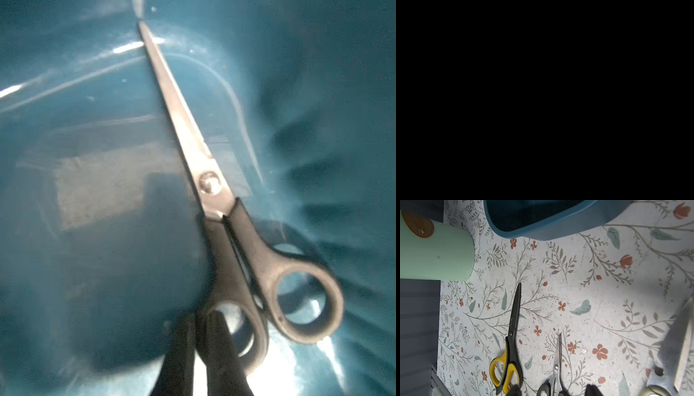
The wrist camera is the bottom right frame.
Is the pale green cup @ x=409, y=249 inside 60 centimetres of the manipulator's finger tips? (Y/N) Y
